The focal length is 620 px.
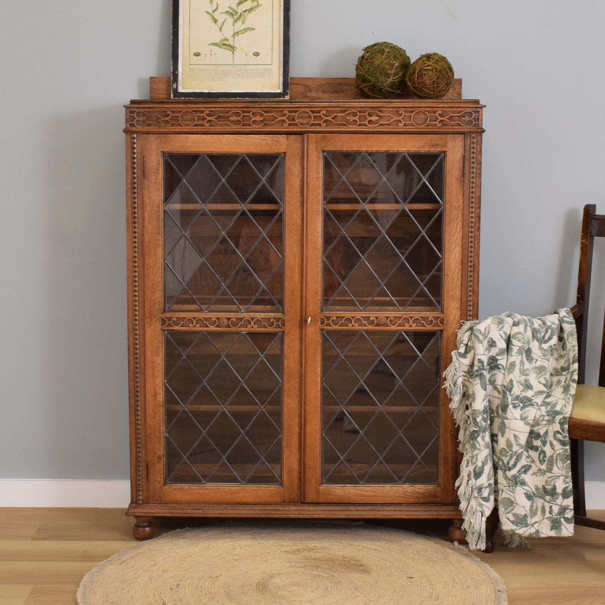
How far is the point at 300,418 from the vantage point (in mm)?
2145

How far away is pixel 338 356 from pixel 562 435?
2.54ft

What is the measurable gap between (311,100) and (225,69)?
42 cm

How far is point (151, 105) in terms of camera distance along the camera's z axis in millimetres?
2029

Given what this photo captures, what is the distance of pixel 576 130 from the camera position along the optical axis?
242 centimetres

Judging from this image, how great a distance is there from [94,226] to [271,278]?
82cm

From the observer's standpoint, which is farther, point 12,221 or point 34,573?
point 12,221

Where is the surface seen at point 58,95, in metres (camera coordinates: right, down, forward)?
(-0.95, -0.81, 2.41)

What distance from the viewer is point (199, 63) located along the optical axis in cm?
230

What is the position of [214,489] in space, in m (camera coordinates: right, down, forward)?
(-0.31, 0.65, 2.17)

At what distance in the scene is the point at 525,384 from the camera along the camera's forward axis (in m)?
2.03

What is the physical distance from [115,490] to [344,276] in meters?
1.31

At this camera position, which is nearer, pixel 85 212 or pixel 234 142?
pixel 234 142

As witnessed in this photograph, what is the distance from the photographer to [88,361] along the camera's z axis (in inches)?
98.3

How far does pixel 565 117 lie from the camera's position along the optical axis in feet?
7.93

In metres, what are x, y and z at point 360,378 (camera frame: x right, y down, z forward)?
(0.20, 0.26, 2.14)

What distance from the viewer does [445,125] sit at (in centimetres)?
203

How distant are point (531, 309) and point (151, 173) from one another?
1554 mm

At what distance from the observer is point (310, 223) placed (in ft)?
6.81

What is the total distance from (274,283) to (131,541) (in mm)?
1059
